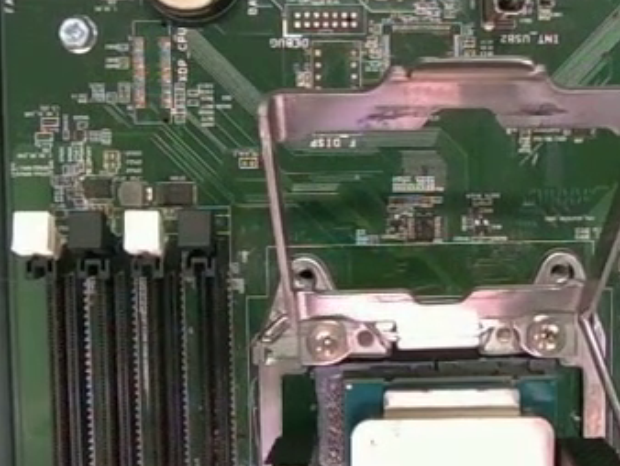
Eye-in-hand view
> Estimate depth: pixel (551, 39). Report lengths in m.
0.153 metres.
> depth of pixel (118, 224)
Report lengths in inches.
6.1 inches.
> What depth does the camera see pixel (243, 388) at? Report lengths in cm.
16.4 centimetres.
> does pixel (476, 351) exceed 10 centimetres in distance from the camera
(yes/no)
Yes.
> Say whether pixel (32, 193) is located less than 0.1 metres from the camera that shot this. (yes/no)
No.
